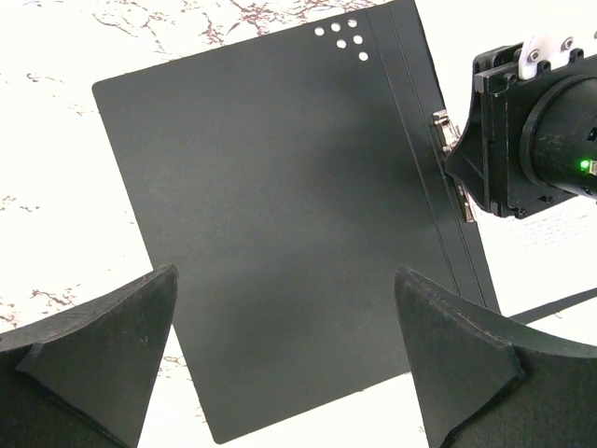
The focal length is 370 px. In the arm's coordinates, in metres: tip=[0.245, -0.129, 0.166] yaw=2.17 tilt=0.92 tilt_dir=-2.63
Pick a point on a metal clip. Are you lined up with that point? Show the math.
Metal clip: at (449, 133)
Where the gripper would land if it went straight down: (270, 259)
Offset right in the image ≈ 0.153 m
Offset up in the image ≈ 0.109 m
Image right, in the arm's axes = (cos(yaw), sin(yaw)) = (cos(2.17), sin(2.17)) = (-0.564, 0.826)
Image up, in the arm's axes = (-sin(yaw), cos(yaw)) = (-0.826, -0.564)
Move = offset right × image right + offset up × image up = 0.153 × (-0.564, 0.826) + 0.109 × (-0.826, -0.564) = (-0.176, 0.065) m
Target = tip + move = (0.245, -0.129) + (-0.176, 0.065) = (0.069, -0.064) m
Distance to move = √((-0.176)² + 0.065²) = 0.188 m
Lined up (within 0.02 m)? 0.188 ≥ 0.02, so no
